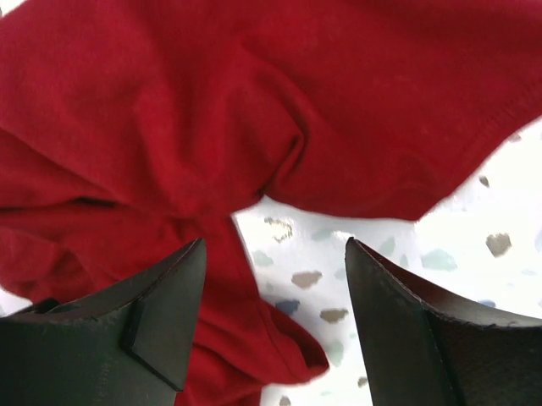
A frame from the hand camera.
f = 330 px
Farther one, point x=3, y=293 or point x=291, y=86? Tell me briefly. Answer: Point x=3, y=293, by depth.
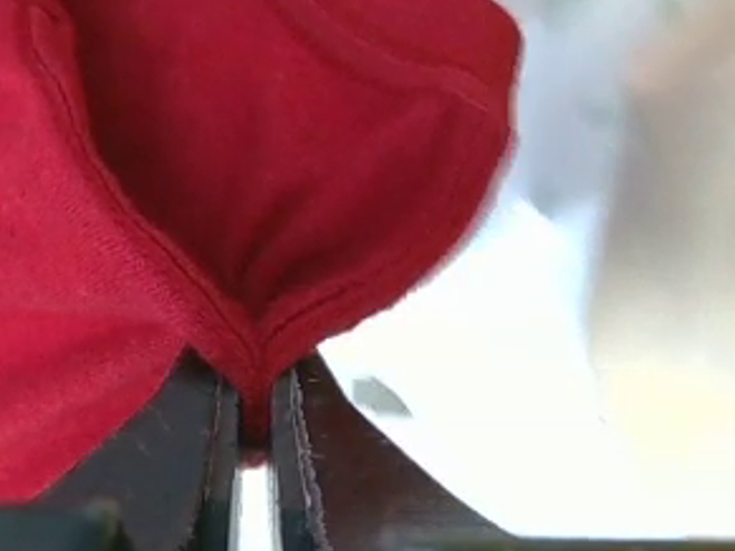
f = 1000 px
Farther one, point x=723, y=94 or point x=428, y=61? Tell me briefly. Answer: Point x=428, y=61, by depth.
